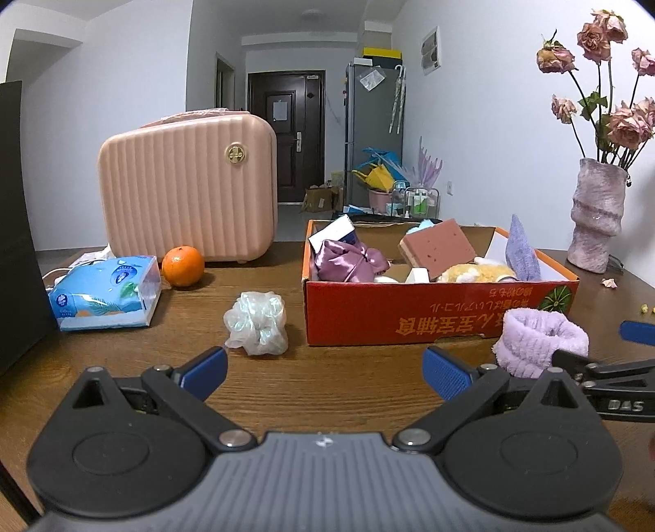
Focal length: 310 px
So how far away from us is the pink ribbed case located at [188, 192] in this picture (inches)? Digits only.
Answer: 16.4
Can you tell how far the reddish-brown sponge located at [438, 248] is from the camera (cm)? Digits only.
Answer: 40.0
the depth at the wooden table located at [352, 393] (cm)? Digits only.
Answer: 23.7
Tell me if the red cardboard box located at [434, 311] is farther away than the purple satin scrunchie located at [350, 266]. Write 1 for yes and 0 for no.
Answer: 0
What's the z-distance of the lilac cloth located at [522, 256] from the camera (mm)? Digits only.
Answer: 331
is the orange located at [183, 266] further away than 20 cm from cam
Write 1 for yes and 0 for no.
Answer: 1
